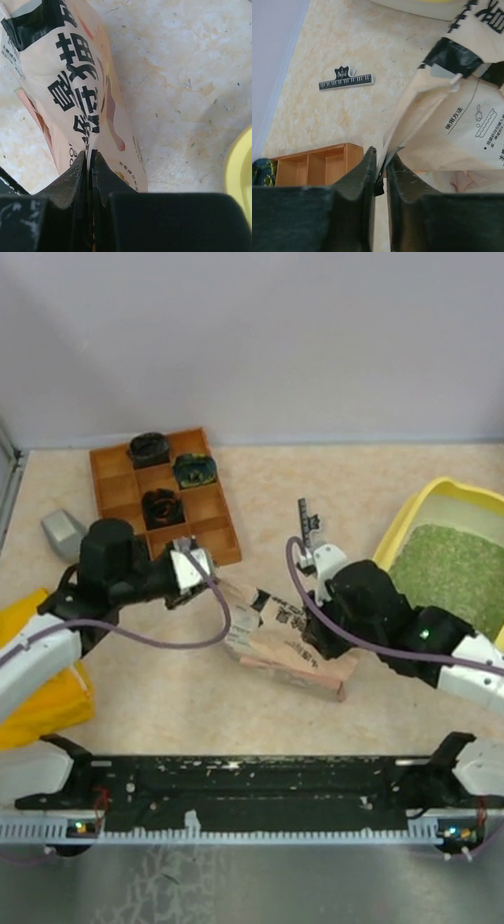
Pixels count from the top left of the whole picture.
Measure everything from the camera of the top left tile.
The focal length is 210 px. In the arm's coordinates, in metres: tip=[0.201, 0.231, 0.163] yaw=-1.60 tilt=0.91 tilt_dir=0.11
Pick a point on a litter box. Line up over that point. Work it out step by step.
Litter box: pixel (249, 173)
Going straight down, the gripper lands at: (112, 143)
Offset right in the image ≈ 0.131 m
Offset up in the image ≈ -0.020 m
Image right, in the arm's axes = (cos(yaw), sin(yaw)) = (cos(-1.60), sin(-1.60)) = (-0.029, -1.000)
Image up, in the arm's axes = (-sin(yaw), cos(yaw)) = (1.000, -0.029)
Move = offset right × image right + offset up × image up = 0.131 × (-0.029, -1.000) + (-0.020) × (1.000, -0.029) = (-0.024, -0.130) m
Target = tip + move = (0.201, 0.231) + (-0.024, -0.130) = (0.177, 0.101) m
Distance to move = √((-0.024)² + (-0.130)²) = 0.132 m
Already lined up (within 0.02 m)? 0.132 ≥ 0.02, so no
